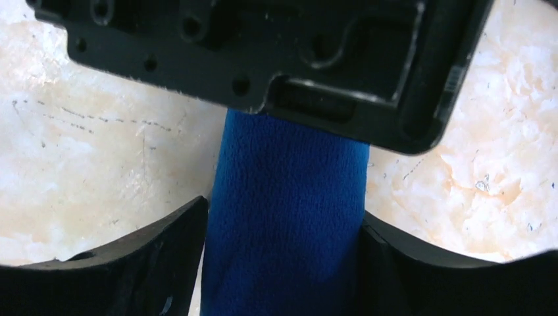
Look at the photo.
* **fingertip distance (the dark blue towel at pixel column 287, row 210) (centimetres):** 6
